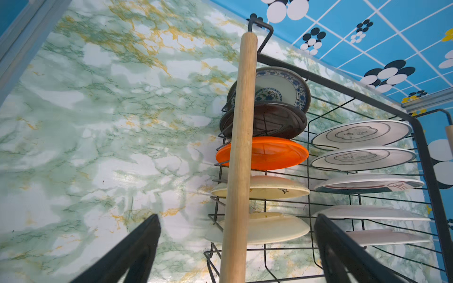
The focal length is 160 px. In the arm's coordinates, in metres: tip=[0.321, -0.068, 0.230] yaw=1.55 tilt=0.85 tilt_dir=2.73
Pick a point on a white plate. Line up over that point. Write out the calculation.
White plate: pixel (373, 132)
Where the gripper would land: (186, 197)
Error right in the picture ≈ 0.363 m
Error up in the picture ≈ 0.121 m
Picture right, in the arm's axes = (cos(yaw), sin(yaw)) = (cos(1.55), sin(1.55)) = (0.021, 1.000)
Picture up, in the arm's axes = (-sin(yaw), cos(yaw)) = (-1.000, 0.021)
Move = error right × picture right + error up × picture up = 0.363 × (0.021, 1.000) + 0.121 × (-1.000, 0.021) = (-0.113, 0.366) m
Target = tip + move = (0.321, -0.068) + (-0.113, 0.366) = (0.208, 0.298) m
Length of the move = √((-0.113)² + 0.366²) = 0.383 m
Lined up to begin with (within 0.02 m)? 0.383 ≥ 0.02, so no
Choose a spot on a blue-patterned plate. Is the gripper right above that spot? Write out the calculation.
Blue-patterned plate: pixel (280, 85)
Where the gripper would land: (186, 197)
Error right in the picture ≈ 0.123 m
Error up in the picture ≈ 0.169 m
Picture right, in the arm's axes = (cos(yaw), sin(yaw)) = (cos(1.55), sin(1.55)) = (0.021, 1.000)
Picture up, in the arm's axes = (-sin(yaw), cos(yaw)) = (-1.000, 0.021)
Move = error right × picture right + error up × picture up = 0.123 × (0.021, 1.000) + 0.169 × (-1.000, 0.021) = (-0.166, 0.127) m
Target = tip + move = (0.321, -0.068) + (-0.166, 0.127) = (0.155, 0.059) m
Length of the move = √((-0.166)² + 0.127²) = 0.209 m
Lined up (within 0.02 m)? 0.209 ≥ 0.02, so no
